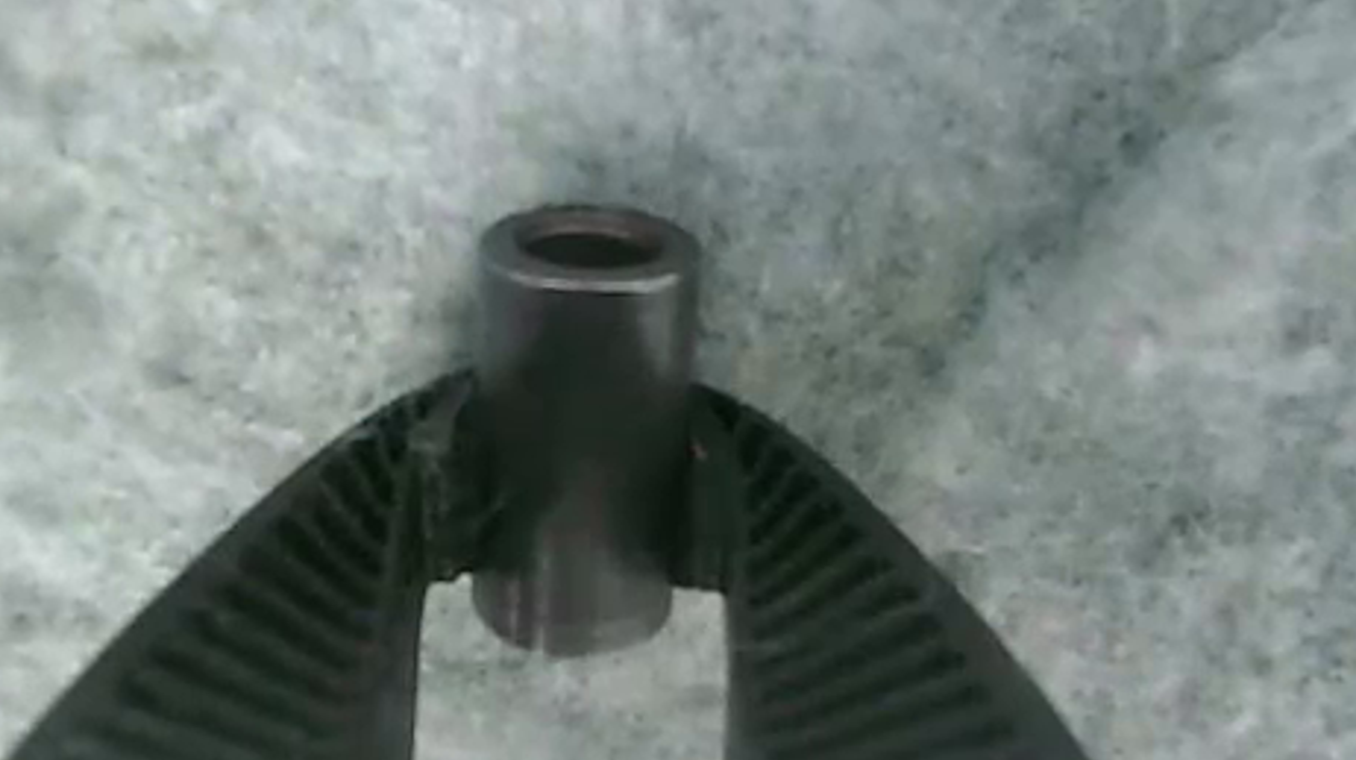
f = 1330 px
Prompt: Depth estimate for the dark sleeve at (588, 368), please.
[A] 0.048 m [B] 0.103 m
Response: [B] 0.103 m

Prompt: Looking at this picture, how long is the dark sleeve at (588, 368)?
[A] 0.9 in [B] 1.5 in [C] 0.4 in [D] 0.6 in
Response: [B] 1.5 in

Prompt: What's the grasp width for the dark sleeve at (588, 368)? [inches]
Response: 0.6 in

